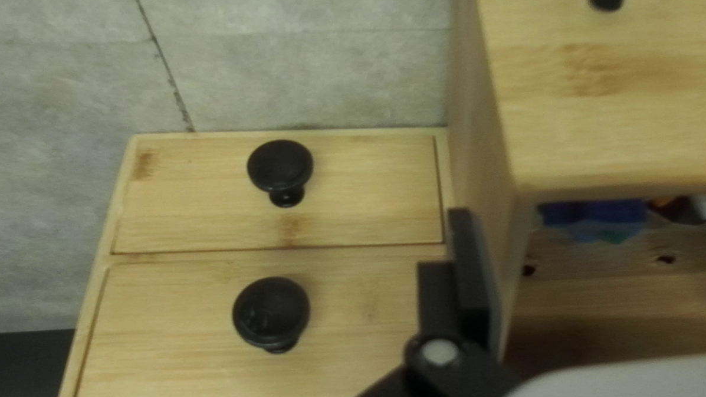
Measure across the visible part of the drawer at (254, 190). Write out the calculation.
Physical size ≈ 15.7 cm
Edges: (123, 195), (438, 185)
Size in the image = √((438 - 123)² + (195 - 185)²) = 315 px
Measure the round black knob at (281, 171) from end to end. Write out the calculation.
Physical size ≈ 3.0 cm
Edges: (263, 190), (306, 147)
Size in the image = √((306 - 263)² + (190 - 147)²) = 61 px
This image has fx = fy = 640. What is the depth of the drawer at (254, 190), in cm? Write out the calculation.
Depth = focal length · physical size / size in the image = 640 · 15.7 / 315 = 31.9 cm
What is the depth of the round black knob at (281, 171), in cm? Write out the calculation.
Depth = focal length · physical size / size in the image = 640 · 3.0 / 61 = 31.5 cm
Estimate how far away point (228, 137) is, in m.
0.34
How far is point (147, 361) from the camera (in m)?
0.27
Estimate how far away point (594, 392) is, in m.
0.08
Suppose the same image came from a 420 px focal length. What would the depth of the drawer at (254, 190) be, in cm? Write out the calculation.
Depth = focal length · physical size / size in the image = 420 · 15.7 / 315 = 20.9 cm
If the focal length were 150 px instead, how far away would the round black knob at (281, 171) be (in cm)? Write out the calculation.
Depth = focal length · physical size / size in the image = 150 · 3.0 / 61 = 7.4 cm
